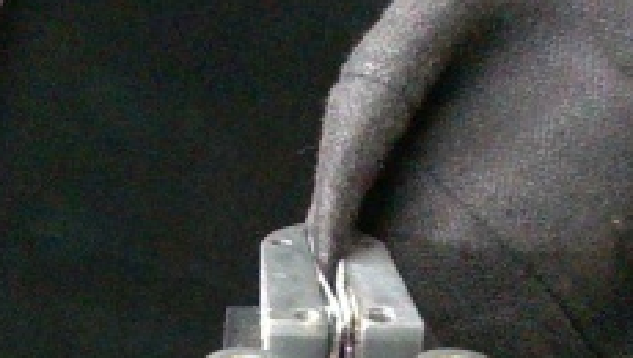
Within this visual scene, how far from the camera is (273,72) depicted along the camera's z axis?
4.368 feet

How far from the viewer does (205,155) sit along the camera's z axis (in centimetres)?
127.8

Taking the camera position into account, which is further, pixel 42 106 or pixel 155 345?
pixel 155 345

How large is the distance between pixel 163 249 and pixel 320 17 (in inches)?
24.24

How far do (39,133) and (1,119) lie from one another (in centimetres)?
7.1

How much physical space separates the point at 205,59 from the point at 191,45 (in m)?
0.039

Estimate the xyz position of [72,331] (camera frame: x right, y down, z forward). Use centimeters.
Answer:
(-51.0, 31.9, 119.0)

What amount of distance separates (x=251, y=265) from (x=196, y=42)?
1.651ft

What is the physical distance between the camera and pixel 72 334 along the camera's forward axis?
1191mm

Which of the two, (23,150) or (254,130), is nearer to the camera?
(23,150)

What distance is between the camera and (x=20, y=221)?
112.0 centimetres

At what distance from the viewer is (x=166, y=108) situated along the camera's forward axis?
1.230m

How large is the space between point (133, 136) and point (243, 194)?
0.895 ft

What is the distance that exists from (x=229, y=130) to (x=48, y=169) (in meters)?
0.382

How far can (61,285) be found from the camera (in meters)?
1.170

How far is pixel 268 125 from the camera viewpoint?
1.341 meters

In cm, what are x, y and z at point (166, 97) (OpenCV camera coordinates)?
(-30.9, -16.5, 122.8)

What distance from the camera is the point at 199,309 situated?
1316 millimetres

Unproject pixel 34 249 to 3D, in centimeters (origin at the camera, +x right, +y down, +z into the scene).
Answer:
(-56.1, 13.8, 113.8)

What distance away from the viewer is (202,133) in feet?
4.171
